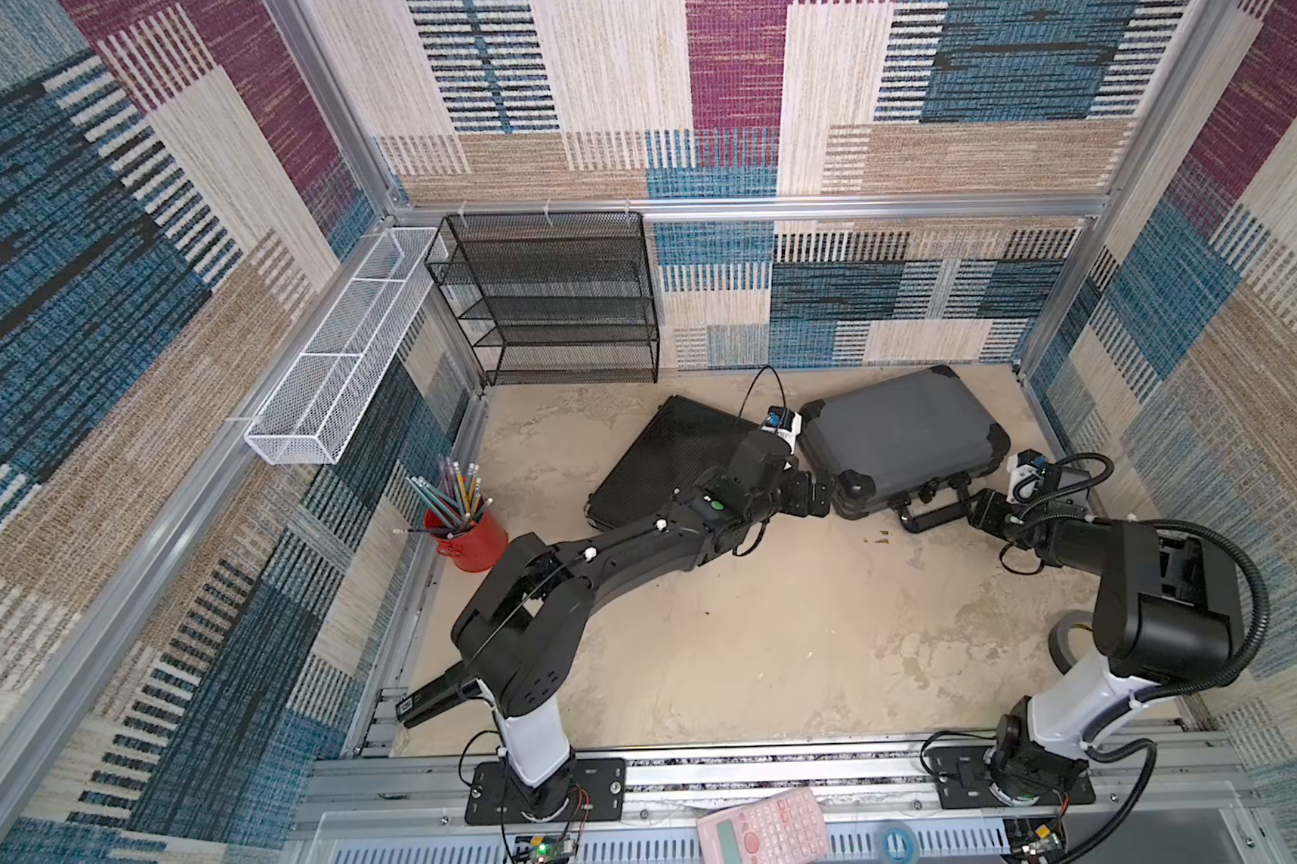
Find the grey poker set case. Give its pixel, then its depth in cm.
(908, 434), 99.2 cm
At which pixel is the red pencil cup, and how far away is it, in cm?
(483, 538), 99.1 cm
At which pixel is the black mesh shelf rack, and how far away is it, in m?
(535, 297), 1.113 m
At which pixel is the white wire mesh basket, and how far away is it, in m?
(316, 408), 0.721 m
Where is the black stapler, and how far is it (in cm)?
(446, 692), 79.7 cm
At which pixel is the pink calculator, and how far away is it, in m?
(787, 828), 0.710 m
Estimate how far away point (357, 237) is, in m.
0.887
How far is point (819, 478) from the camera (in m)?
0.785
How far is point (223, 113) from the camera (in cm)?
64.9
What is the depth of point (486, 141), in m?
0.876
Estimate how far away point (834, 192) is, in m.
0.959
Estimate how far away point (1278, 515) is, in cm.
69.4
